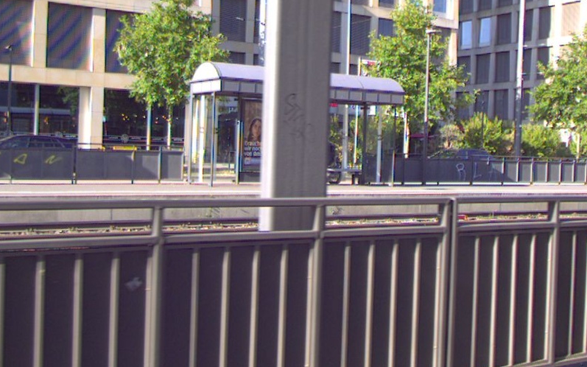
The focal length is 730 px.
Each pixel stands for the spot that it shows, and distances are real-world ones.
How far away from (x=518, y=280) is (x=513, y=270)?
0.06 m

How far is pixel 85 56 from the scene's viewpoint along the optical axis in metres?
35.1

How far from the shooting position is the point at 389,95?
778 inches

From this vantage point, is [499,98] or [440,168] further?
[499,98]

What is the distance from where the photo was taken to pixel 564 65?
142ft

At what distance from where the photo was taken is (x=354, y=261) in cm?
314

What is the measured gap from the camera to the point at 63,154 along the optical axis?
17.2 m

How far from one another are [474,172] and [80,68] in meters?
20.1

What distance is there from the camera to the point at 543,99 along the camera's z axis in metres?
44.1

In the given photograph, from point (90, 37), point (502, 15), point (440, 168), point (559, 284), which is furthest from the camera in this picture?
point (502, 15)

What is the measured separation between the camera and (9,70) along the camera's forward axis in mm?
33131

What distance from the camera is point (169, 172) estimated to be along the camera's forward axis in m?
18.6

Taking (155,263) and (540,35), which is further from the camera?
(540,35)

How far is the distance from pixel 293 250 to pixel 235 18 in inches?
1942

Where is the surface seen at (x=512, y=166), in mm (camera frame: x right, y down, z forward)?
(7554, -567, 24998)

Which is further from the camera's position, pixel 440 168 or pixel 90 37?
pixel 90 37

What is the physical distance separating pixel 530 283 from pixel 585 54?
4290 cm

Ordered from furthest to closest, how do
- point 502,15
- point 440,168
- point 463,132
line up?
point 502,15
point 463,132
point 440,168

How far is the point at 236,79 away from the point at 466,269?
14302 mm

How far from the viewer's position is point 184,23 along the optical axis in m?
30.2

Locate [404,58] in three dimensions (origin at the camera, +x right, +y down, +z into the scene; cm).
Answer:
(544, -590, 3543)

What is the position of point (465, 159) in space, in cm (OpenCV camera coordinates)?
(562, -77, 2379)

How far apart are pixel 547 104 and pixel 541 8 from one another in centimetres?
2978
